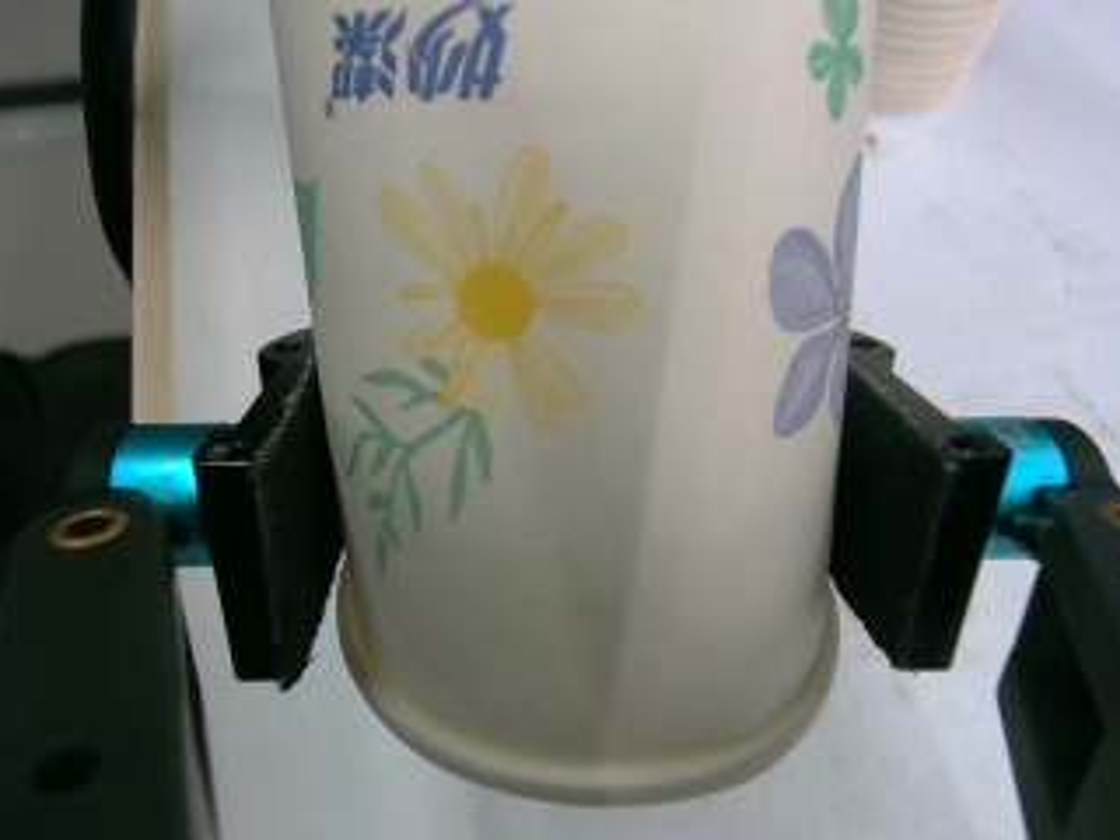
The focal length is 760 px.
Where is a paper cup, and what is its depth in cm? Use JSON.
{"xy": [575, 159], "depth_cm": 6.6}
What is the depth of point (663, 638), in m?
0.080
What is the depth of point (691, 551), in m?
0.078
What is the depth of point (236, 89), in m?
0.305
